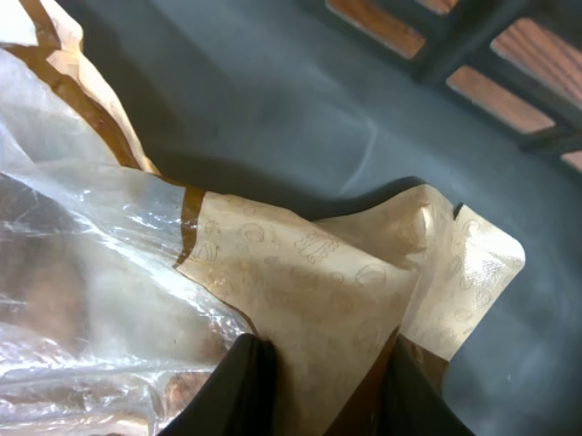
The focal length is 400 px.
Q: I'd like the distance from the camera to the spot at pixel (212, 334). I need it in inches. Digits only.
A: 3.7
Q: Need the camera-distance difference: the spot at pixel (234, 57) minus the spot at pixel (275, 300). I need it in inches. Digits only.
A: 0.8
Q: Is the spot at pixel (512, 330) more than 8 in from where the picture was taken? Write 1 for yes and 0 for no.
A: 0
Q: I want to know how far the spot at pixel (452, 279) is from the camera. I need it in inches. Digits only.
A: 4.0
Q: Camera distance of the spot at pixel (206, 68) (inches)? Digits only.
A: 4.4
Q: How far from the camera would you say the spot at pixel (278, 345) is (inches)? Digits only.
A: 3.4
